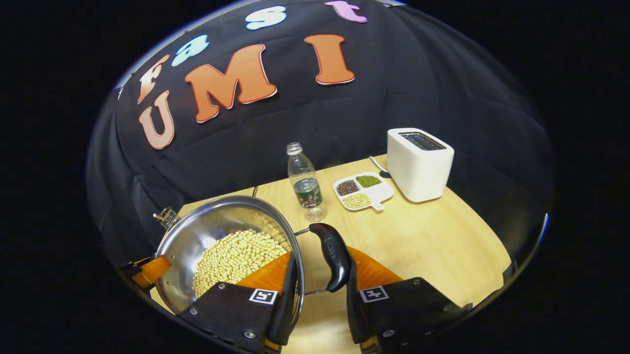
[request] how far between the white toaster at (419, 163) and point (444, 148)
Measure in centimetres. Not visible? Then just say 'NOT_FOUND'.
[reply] approx. 10.4 cm
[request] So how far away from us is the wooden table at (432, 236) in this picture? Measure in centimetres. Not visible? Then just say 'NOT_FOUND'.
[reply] approx. 25.9 cm
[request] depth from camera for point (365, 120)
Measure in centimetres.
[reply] approx. 57.1 cm
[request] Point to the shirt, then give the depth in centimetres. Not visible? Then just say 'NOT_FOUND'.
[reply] NOT_FOUND
